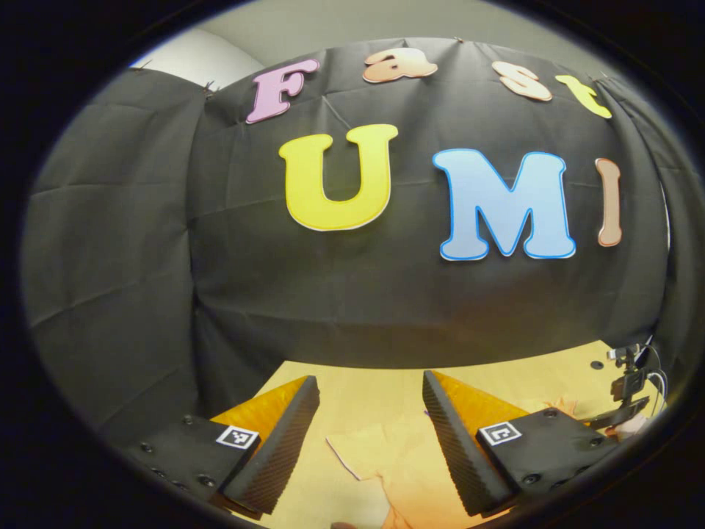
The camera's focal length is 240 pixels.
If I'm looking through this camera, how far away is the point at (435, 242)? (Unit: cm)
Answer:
About 59.0 centimetres
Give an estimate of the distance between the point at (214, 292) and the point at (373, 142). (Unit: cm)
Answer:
About 79.2 centimetres
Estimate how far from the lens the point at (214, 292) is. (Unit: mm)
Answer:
About 763 millimetres
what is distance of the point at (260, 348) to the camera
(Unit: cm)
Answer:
About 74.7 centimetres
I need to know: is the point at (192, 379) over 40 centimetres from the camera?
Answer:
Yes
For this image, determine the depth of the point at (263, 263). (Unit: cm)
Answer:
About 70.9 centimetres
